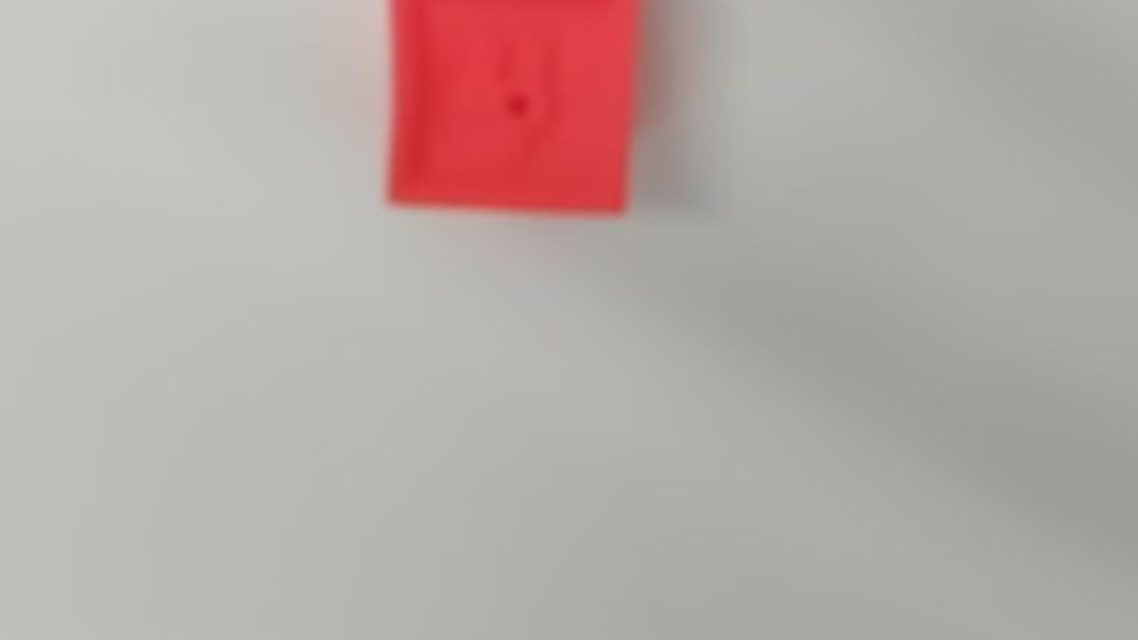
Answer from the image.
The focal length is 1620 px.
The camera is 394 mm above the table.
